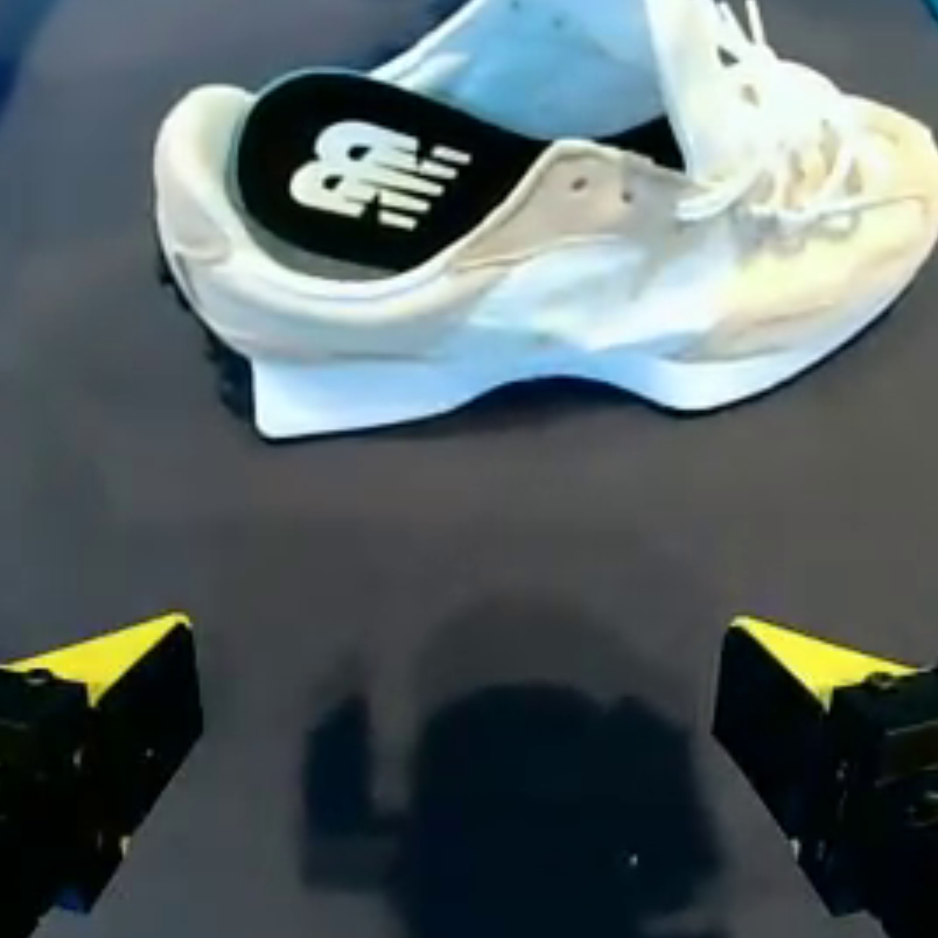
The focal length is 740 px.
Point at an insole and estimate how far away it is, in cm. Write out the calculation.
Pixel: (362, 169)
Endpoints: (350, 261), (410, 93)
Span in the image = √((410 - 350)² + (261 - 93)²) = 178 px
Physical span ≈ 5.7 cm
Depth = focal length · physical span / span in the image = 740 · 5.7 / 178 = 23.7 cm
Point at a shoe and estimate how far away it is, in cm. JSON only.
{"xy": [596, 187], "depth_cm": 17.8}
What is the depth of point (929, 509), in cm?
23.5
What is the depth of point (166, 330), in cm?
29.2
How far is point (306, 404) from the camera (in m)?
0.26
